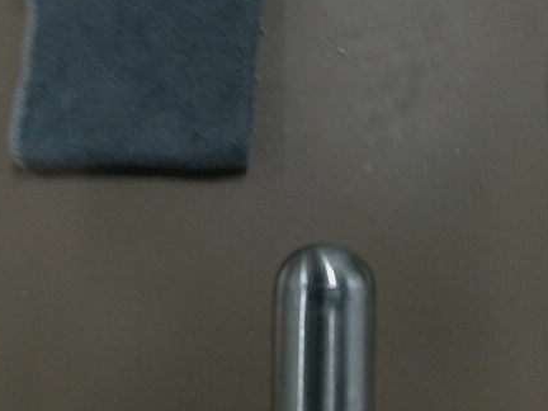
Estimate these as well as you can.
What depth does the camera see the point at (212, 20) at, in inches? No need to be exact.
The camera is 13 in from the point at (212, 20).
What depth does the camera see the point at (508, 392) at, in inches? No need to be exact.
The camera is 11 in from the point at (508, 392).
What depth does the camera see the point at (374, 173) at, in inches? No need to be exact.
The camera is 12 in from the point at (374, 173).
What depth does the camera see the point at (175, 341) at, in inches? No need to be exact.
The camera is 11 in from the point at (175, 341).
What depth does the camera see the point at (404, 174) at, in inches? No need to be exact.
The camera is 12 in from the point at (404, 174).
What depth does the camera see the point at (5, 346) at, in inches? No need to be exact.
The camera is 11 in from the point at (5, 346).
